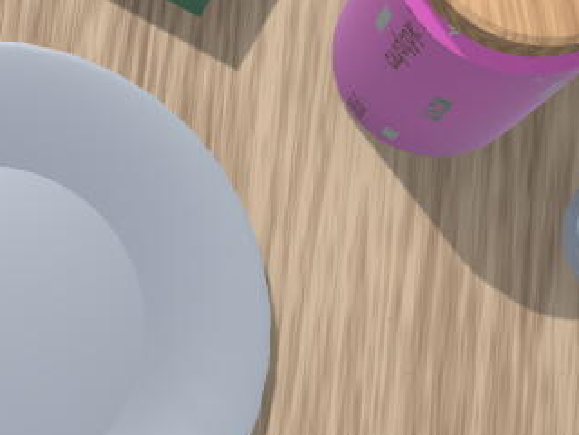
Is the separation between the point at <520, 138> and the camera under 24 cm? (Y/N) -> N.
What's the camera's distance to the point at <433, 292>? Round it. -> 50 cm.
What's the camera depth reading for the point at <554, 289>? Round it. -> 50 cm.
distance from camera to the point at <187, 69>? Round it. -> 50 cm.
Could you estimate how far the point at <75, 44> is from the camera? Round it. -> 50 cm.
Estimate the camera's range to the point at <516, 330>. Round it. -> 50 cm.
Depth reading at the point at <245, 153>? Round it. -> 50 cm.
In three-dimensional space, how far apart are the point at <554, 289> and the point at <433, 292>? Round it. -> 5 cm.
